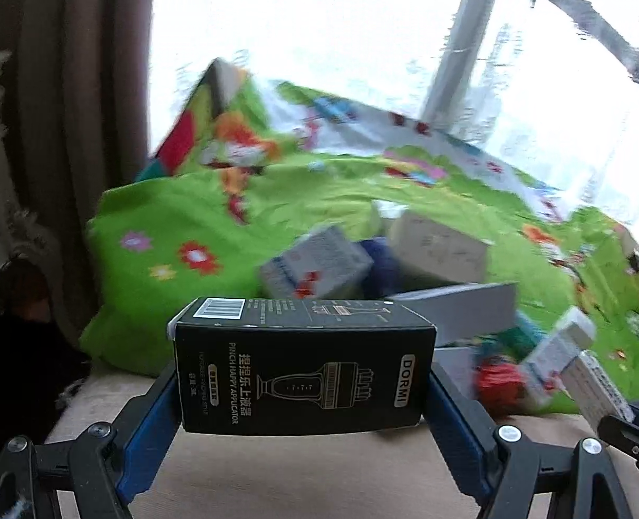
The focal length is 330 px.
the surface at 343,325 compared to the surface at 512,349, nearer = surface at 343,325
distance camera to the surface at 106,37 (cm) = 32.4
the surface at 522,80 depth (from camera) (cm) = 58.0
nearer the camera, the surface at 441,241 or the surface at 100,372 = surface at 100,372
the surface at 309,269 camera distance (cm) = 22.1
